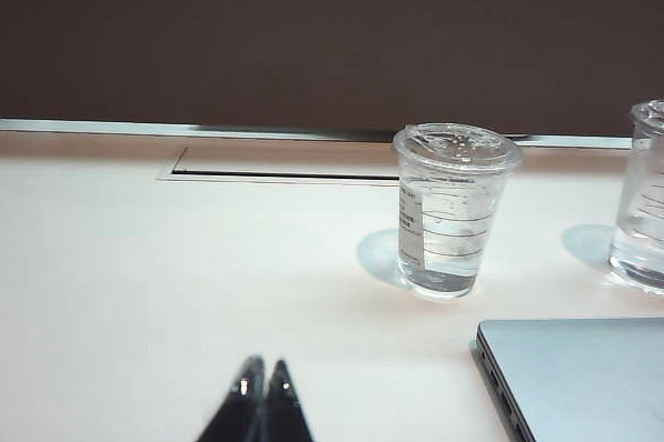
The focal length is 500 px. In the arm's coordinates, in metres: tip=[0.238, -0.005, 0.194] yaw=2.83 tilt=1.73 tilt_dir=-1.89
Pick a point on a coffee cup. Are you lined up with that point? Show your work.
Coffee cup: pixel (449, 212)
Spot straight below the gripper: below the picture
Offset right in the picture ≈ 0.109 m
Offset up in the picture ≈ 0.268 m
Picture right, in the arm's axes = (cos(yaw), sin(yaw)) = (cos(2.83), sin(2.83)) = (-0.952, 0.307)
Picture up, in the arm's axes = (-sin(yaw), cos(yaw)) = (-0.307, -0.952)
Move = offset right × picture right + offset up × picture up = 0.109 × (-0.952, 0.307) + 0.268 × (-0.307, -0.952) = (-0.186, -0.222) m
Goal = tip + move = (0.238, -0.005) + (-0.186, -0.222) = (0.052, -0.227) m
Length of the move = √((-0.186)² + (-0.222)²) = 0.290 m
Lined up (within 0.02 m)? 0.290 ≥ 0.02, so no
